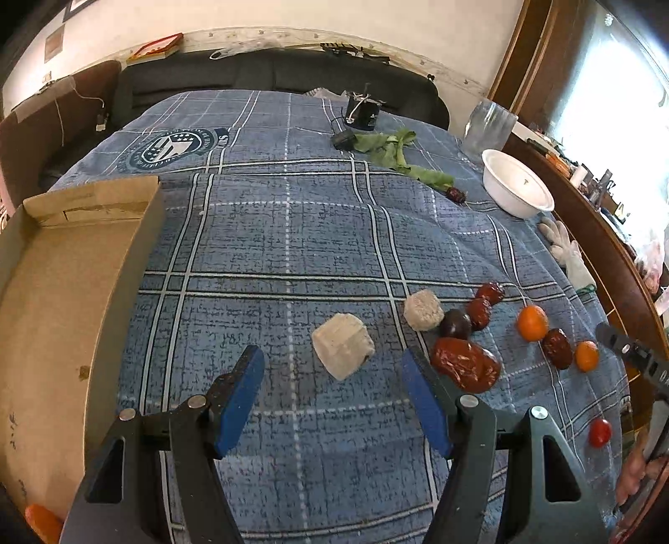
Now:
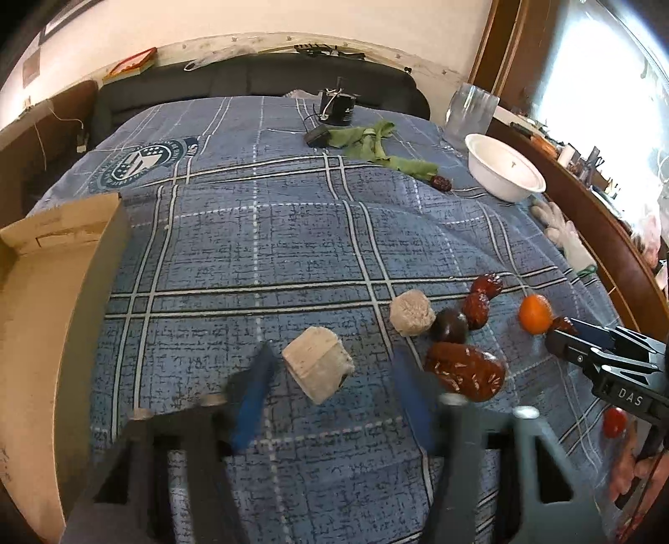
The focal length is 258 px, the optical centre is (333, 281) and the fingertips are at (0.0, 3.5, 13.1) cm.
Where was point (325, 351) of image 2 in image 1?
[351, 334]
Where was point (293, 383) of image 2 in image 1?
[318, 362]
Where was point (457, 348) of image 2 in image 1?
[460, 343]
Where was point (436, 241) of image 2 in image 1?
[448, 249]
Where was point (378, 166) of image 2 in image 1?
[400, 174]
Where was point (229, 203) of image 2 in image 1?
[264, 196]
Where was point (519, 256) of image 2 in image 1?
[523, 269]
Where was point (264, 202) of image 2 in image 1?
[297, 199]
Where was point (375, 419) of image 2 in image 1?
[387, 399]
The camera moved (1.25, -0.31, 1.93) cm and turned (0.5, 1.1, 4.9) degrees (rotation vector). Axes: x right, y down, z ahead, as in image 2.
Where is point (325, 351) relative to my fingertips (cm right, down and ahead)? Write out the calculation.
Same point in image 1: (351, 334)
Lens distortion: small
Corrected for the turn = (351, 334) rotated by (-0.5, -1.1, -4.9) degrees = (351, 335)
Shift in x = 351 - 325 = 26 px
Pixels from centre = 351 - 333 = 18 px
Depth = (focal length * move right - pixels from centre * move ahead) / shift = (258 * 1.25 - 18 * 1.93) / 26 = (322.5 - 34.74) / 26 = 287.76 / 26 = 11.1 cm
Right of the camera = (x - centre x) * depth / focal length = (325 - 333) * 11.1 / 258 = -0.3 cm
Down from the camera = (y - centre y) * depth / focal length = (351 - 281) * 11.1 / 258 = 3.0 cm
Offset = (right, down, depth) - fingertips = (-0.3, 3.0, 11.1) - (0.0, 3.5, 13.1) = (-0.3, -0.5, -2.0) cm
Is that point where the fingertips would close? yes
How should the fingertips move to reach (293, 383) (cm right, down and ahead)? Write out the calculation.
Same point in image 1: (318, 362)
Lens distortion: too large to triangulate
Depth by eye: about 11.7 cm
Right of the camera: about -1.9 cm
Down from the camera: about 4.9 cm
Offset = (right, down, depth) - fingertips = (-1.9, 4.9, 11.7) - (0.0, 3.5, 13.1) = (-1.9, 1.4, -1.4) cm
Is that point where the fingertips would close? maybe
